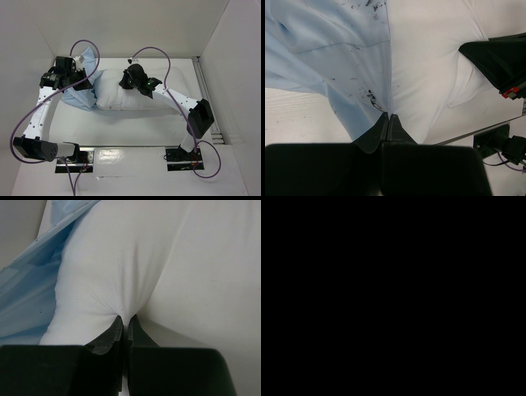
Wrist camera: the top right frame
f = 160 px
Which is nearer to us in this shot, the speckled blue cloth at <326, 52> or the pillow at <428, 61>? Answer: the speckled blue cloth
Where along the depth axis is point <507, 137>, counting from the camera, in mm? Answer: approximately 582 millimeters
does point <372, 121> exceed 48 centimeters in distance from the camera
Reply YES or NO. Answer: NO
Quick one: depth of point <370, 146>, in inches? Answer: approximately 2.9 inches
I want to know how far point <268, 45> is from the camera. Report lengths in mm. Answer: approximately 178 millimeters
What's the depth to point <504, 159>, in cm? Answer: approximately 68.7 centimeters
